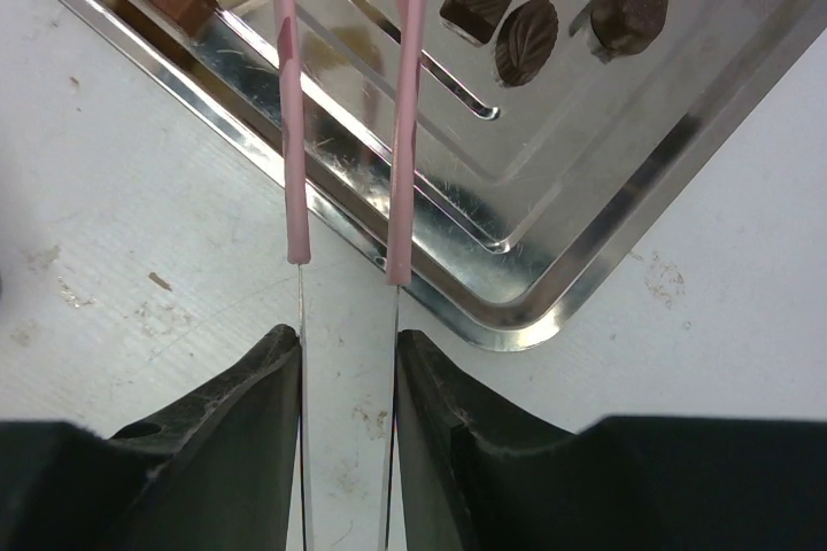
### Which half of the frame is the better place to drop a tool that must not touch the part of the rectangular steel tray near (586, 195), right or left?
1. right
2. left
2.

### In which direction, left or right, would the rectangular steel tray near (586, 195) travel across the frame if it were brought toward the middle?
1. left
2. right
1.

